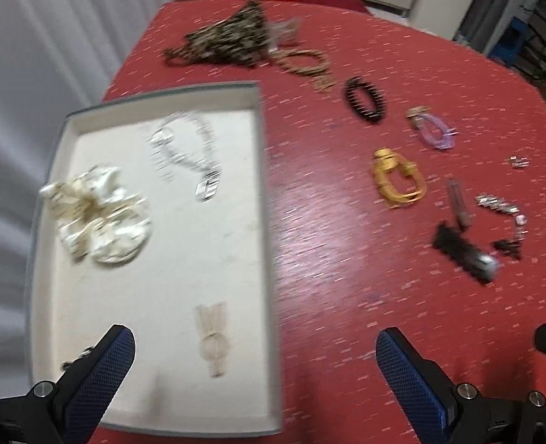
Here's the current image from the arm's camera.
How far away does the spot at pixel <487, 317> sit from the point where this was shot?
The spot at pixel <487, 317> sits about 21.8 centimeters away.

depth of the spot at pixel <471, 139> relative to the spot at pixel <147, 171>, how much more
By about 4.3 centimeters.

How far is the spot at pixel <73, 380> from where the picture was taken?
Roughly 6.2 centimeters.

